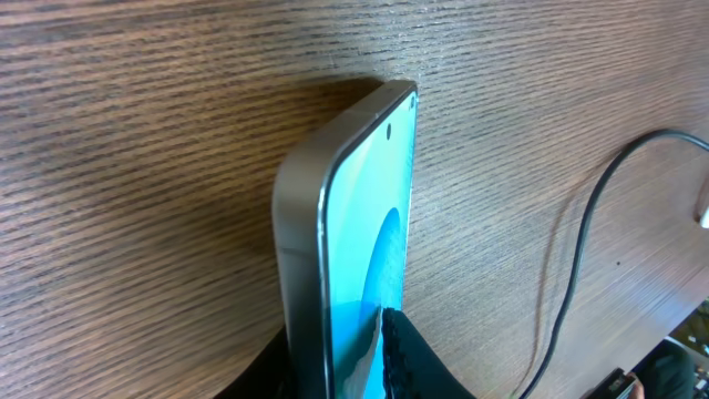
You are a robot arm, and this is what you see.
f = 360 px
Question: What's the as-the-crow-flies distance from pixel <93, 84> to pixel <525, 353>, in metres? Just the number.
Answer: 0.284

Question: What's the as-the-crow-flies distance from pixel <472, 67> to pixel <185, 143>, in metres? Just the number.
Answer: 0.092

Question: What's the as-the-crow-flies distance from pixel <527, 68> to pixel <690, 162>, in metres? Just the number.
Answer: 0.240

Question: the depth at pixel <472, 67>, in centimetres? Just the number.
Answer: 11.9

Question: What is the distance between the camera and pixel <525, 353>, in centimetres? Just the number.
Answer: 25.4

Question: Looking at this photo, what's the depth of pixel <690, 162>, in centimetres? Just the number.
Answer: 27.4

